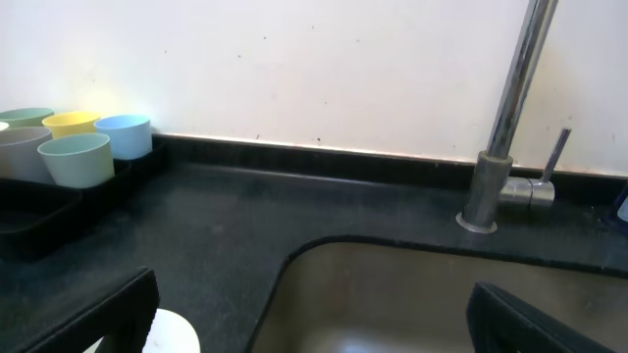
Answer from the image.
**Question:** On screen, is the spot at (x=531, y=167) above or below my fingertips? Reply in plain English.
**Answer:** In the image, the spot at (x=531, y=167) is above the fingertips.

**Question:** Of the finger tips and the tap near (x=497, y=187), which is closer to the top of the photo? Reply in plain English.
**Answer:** The tap near (x=497, y=187) is closer to the top edge than the finger tips.

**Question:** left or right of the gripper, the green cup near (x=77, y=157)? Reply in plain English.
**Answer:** Easy: left.

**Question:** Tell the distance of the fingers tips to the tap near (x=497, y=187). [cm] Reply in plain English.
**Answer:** The fingertips are 35.8 cm from the tap near (x=497, y=187).

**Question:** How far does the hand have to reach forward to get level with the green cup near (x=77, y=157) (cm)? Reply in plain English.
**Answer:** 27.5 cm more.

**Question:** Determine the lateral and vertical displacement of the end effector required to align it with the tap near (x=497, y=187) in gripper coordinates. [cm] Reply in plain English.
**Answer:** In the end effector's frame, pointing the fingers straight at the tap near (x=497, y=187) calls for a shift of 21.6 cm right and 11.5 cm down.

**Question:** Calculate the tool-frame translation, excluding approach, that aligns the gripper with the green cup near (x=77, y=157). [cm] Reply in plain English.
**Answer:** The alignment correction needed for the green cup near (x=77, y=157) in the end effector's frame is 29.1 cm left and 8.6 cm down.

